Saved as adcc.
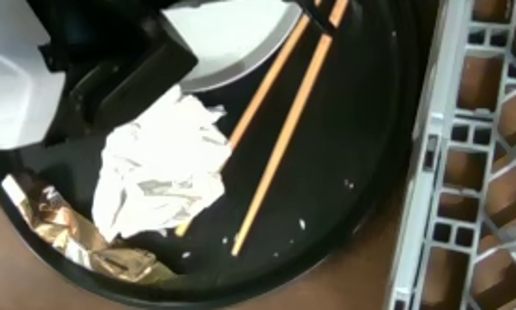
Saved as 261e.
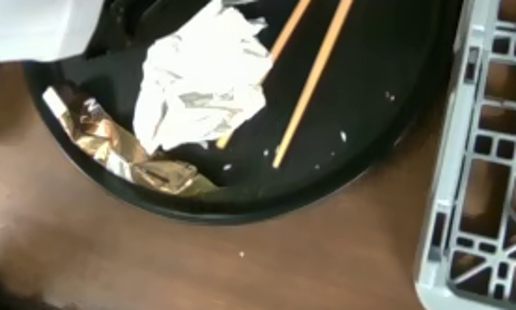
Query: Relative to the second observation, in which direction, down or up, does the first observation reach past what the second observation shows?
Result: up
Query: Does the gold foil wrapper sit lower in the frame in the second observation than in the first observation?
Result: no
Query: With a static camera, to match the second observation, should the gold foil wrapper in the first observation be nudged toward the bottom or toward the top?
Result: toward the top
